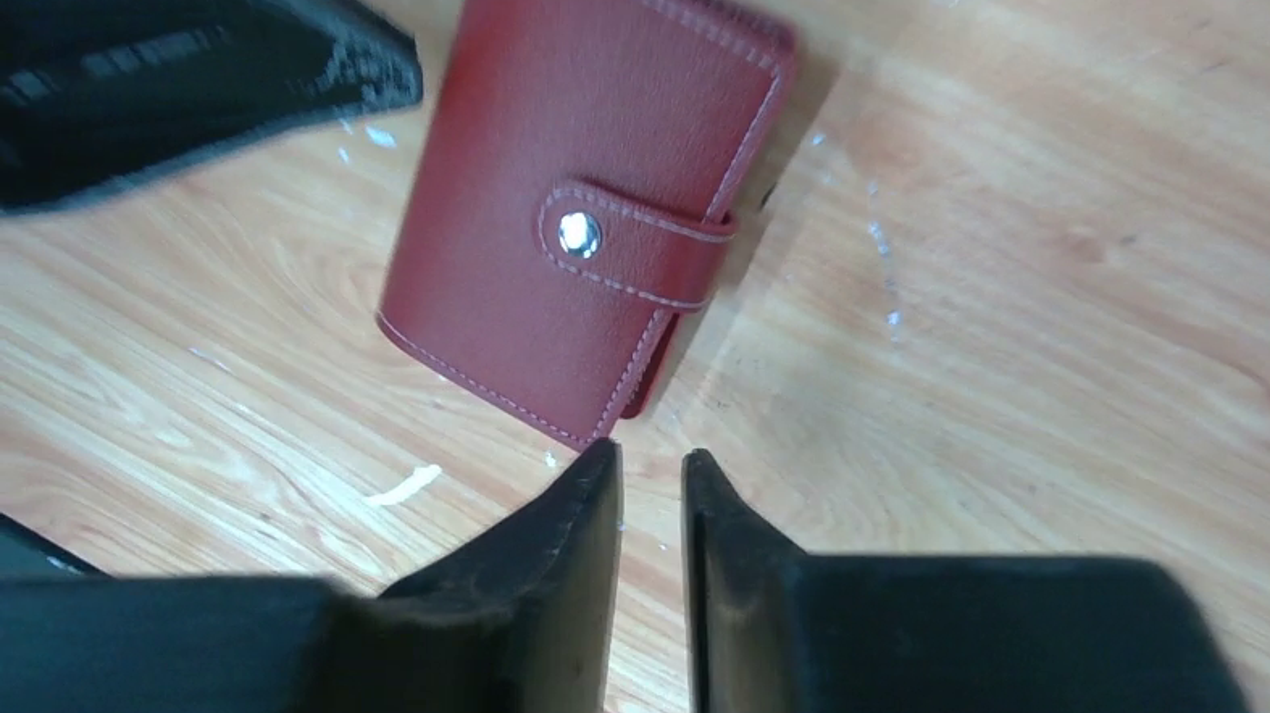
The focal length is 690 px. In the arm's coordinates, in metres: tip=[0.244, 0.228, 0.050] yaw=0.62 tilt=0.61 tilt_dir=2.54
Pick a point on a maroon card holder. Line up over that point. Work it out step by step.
Maroon card holder: pixel (615, 86)
Where the gripper would land: (691, 395)
Offset right in the picture: about -0.010 m
Offset up in the picture: about 0.075 m
Picture right, in the arm's axes = (cos(yaw), sin(yaw)) = (cos(0.62), sin(0.62)) = (0.814, 0.581)
Picture up, in the arm's axes = (-sin(yaw), cos(yaw)) = (-0.581, 0.814)
Move = offset right * picture right + offset up * picture up = -0.010 * (0.814, 0.581) + 0.075 * (-0.581, 0.814) = (-0.052, 0.055) m
Target = tip + move = (0.244, 0.228) + (-0.052, 0.055) = (0.192, 0.283) m
Distance to move = sqrt((-0.052)^2 + 0.055^2) = 0.076 m
Lined up before the move (within 0.02 m)? 0.076 >= 0.02, so no
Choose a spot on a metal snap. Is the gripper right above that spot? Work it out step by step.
Metal snap: pixel (581, 237)
Where the gripper would land: (691, 395)
Offset right in the picture: about -0.017 m
Offset up in the picture: about 0.044 m
Picture right, in the arm's axes = (cos(yaw), sin(yaw)) = (cos(0.62), sin(0.62)) = (0.814, 0.581)
Picture up, in the arm's axes = (-sin(yaw), cos(yaw)) = (-0.581, 0.814)
Move = offset right * picture right + offset up * picture up = -0.017 * (0.814, 0.581) + 0.044 * (-0.581, 0.814) = (-0.039, 0.026) m
Target = tip + move = (0.244, 0.228) + (-0.039, 0.026) = (0.205, 0.254) m
Distance to move = sqrt((-0.039)^2 + 0.026^2) = 0.047 m
Lined up (within 0.02 m)? 0.047 >= 0.02, so no
